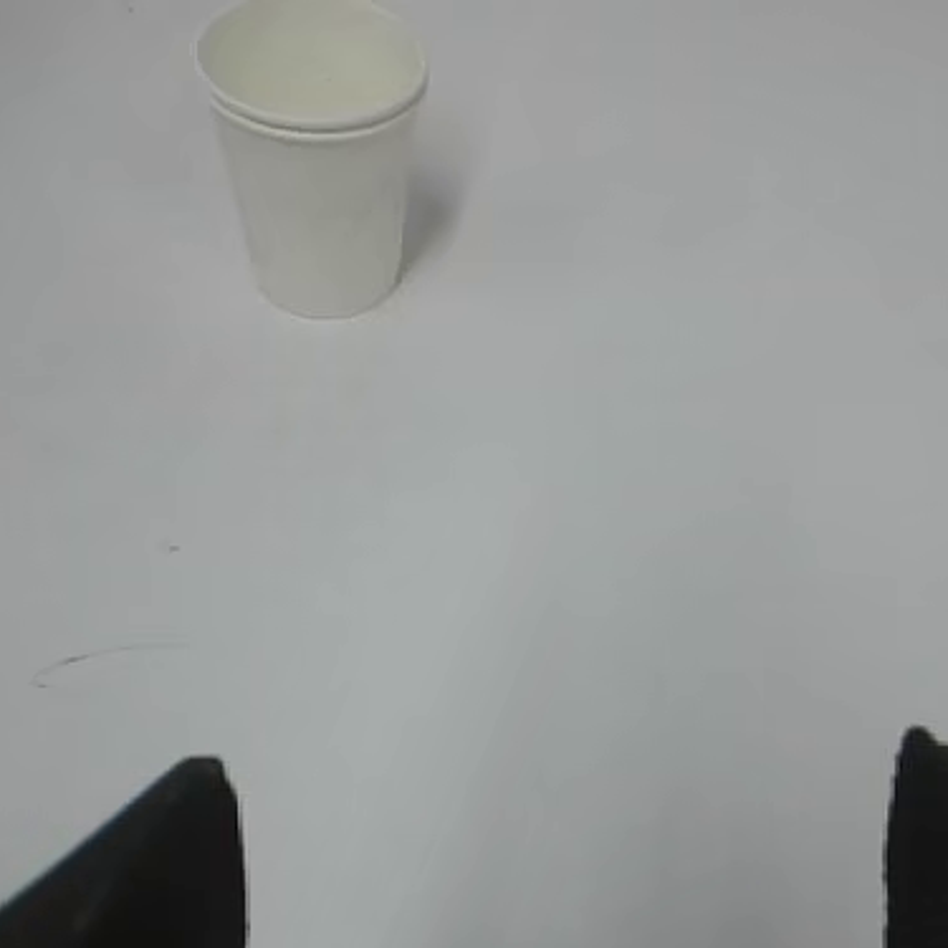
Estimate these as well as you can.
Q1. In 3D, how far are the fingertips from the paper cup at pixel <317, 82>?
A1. 37.6 centimetres

